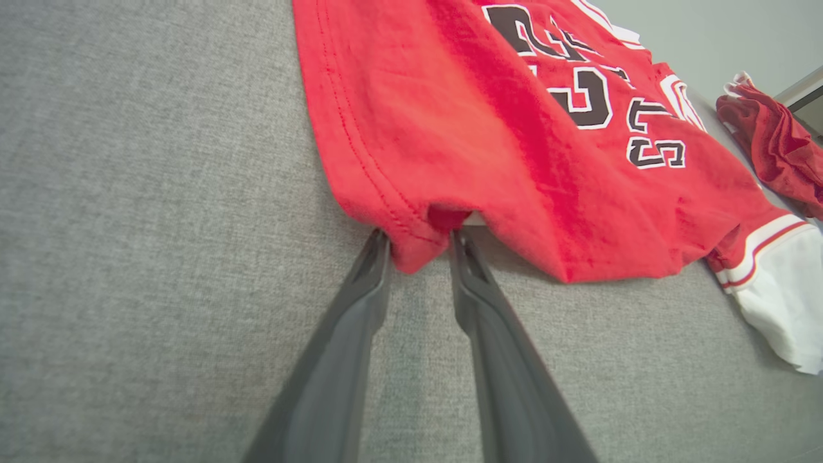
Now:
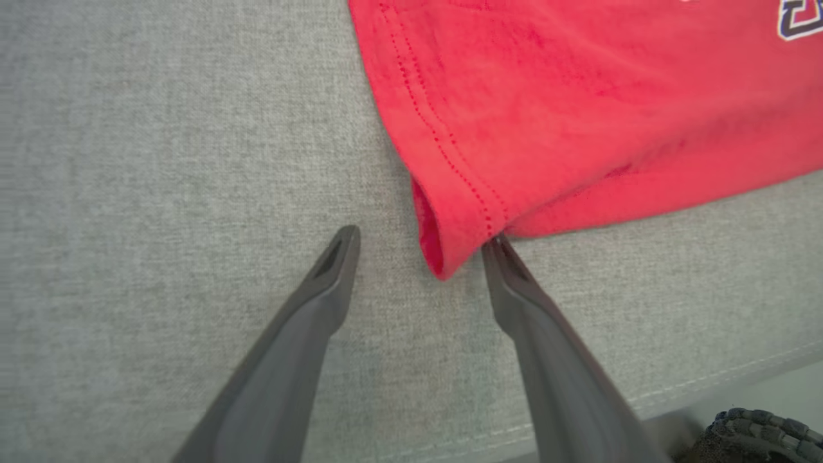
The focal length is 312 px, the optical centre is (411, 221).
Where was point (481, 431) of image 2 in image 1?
out of view
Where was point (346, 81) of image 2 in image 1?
[217, 170]
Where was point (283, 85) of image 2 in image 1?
[147, 160]
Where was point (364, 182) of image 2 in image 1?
[197, 274]
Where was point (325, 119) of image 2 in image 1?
[179, 202]
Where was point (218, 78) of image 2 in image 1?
[81, 138]
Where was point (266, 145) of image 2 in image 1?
[101, 216]
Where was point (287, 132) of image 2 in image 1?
[131, 206]
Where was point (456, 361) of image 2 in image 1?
out of view
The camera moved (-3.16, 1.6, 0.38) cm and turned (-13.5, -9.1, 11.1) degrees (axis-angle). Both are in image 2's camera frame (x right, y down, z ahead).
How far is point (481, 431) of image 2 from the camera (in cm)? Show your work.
In image 1: out of view, so can't triangulate
Depth by eye ≈ 10.0 cm
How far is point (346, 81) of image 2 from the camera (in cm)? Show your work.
In image 1: (217, 170)
Lens distortion: small
With the camera's turn undone = (217, 170) rotated by (13.5, 9.1, -11.1) degrees = (259, 132)
Parallax in x = 259 - 346 = -87 px
Pixels from centre = 259 - 411 = -152 px
Depth = (focal length · move right - pixels from centre · move ahead) / parallax = (312 · (-3.16) - (-152) · 0.38) / (-87) = (-985.92 - (-57.76)) / (-87) = -928.16 / (-87) = 10.7 cm
